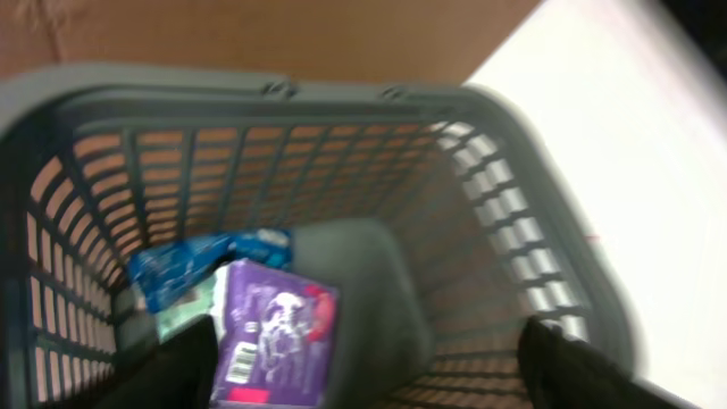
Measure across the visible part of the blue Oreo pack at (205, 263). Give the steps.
Actual size: about 17.0 cm
Endpoints: (139, 285), (290, 235)
Apparent size = sqrt((290 - 139)^2 + (285 - 235)^2) = 159 px
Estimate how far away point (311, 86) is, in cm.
27.0
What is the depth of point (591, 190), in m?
0.542
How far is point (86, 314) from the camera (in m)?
0.275
